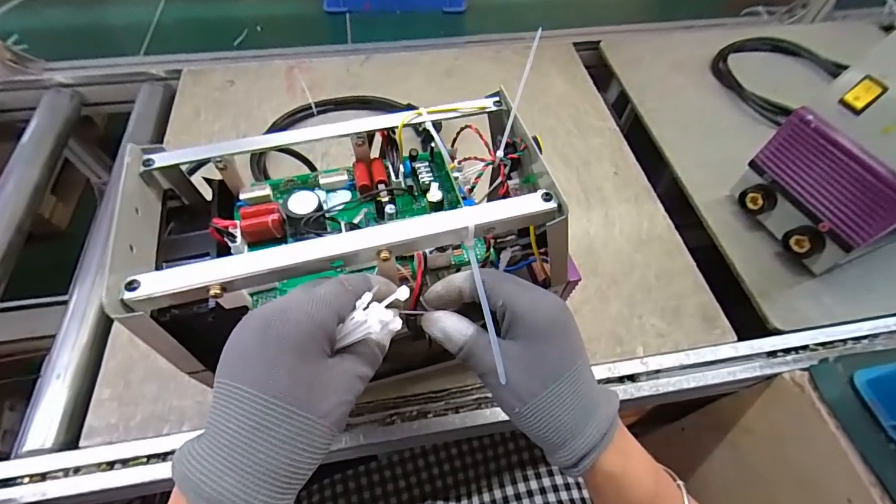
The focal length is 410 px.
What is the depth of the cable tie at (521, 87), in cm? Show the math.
Opposite edges: (540, 26), (496, 164)
Actual size ≈ 10.3 cm
Size in pixels = √((540 - 496)² + (164 - 26)²) = 145 px
Distance from the camera = focal length × actual size / size in pixels = 410 × 10.3 / 145 = 29.1 cm
